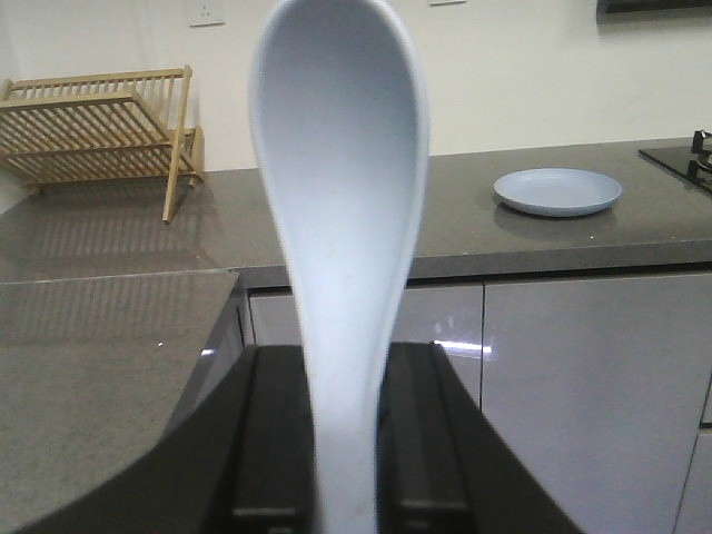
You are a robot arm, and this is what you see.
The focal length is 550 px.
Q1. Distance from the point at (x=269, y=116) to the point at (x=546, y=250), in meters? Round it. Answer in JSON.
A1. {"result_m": 0.84}

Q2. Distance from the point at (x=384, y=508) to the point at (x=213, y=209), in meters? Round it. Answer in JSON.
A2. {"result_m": 1.14}

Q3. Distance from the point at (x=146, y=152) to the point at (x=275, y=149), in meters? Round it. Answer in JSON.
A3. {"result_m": 1.18}

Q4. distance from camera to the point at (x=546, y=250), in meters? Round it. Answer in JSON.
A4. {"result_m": 0.88}

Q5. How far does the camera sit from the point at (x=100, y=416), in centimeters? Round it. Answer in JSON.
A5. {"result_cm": 62}

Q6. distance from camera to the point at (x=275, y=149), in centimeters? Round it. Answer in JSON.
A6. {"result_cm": 12}

